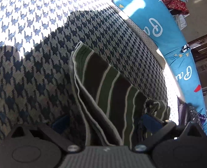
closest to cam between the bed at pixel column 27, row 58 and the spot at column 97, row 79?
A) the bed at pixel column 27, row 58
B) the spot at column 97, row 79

A

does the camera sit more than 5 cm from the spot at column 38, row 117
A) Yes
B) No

A

